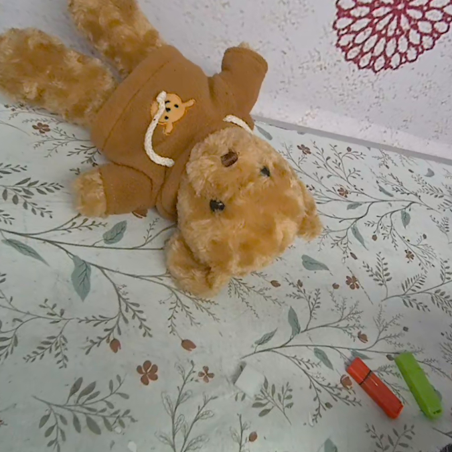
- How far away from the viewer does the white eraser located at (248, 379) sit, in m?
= 0.365
